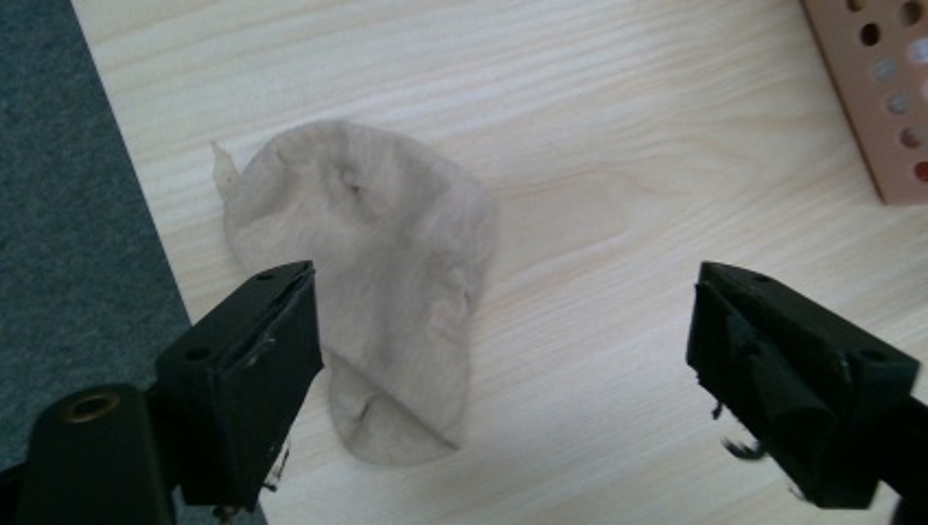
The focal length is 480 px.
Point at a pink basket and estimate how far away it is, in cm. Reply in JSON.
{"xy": [874, 99], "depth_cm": 19.9}
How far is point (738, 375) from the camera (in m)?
0.083
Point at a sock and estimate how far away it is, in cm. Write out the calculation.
Position in the image: (373, 272)
Edges: (342, 120), (399, 465)
Span in the image = √((399 − 342)² + (465 − 120)²) = 350 px
True span ≈ 13.6 cm
Distance from the camera = focal length × true span ÷ span in the image = 480 × 13.6 ÷ 350 = 18.7 cm
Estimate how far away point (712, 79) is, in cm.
20.8
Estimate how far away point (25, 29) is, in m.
0.758
